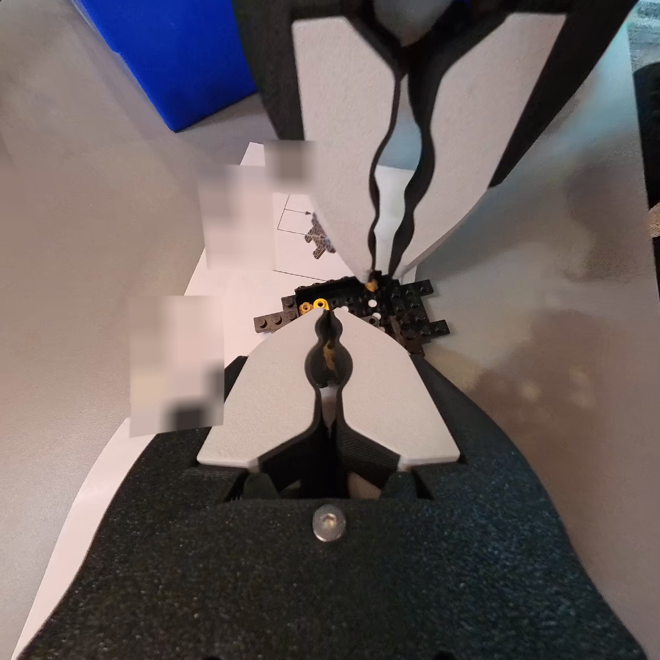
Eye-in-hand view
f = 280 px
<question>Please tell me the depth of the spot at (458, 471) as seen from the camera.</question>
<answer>2.4 inches</answer>
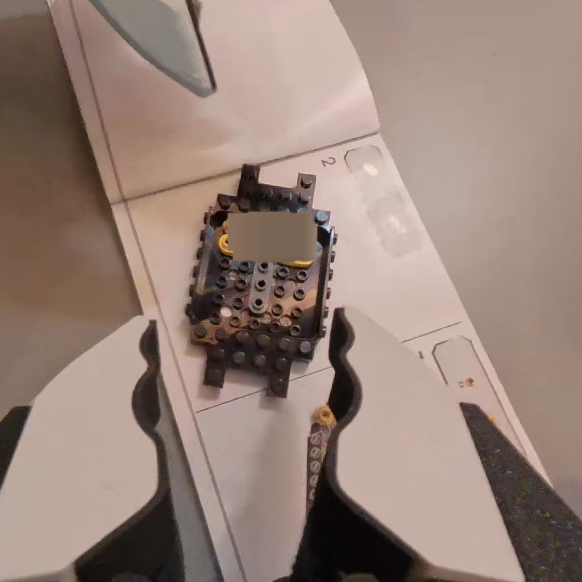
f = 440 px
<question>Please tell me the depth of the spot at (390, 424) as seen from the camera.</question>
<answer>3.3 inches</answer>
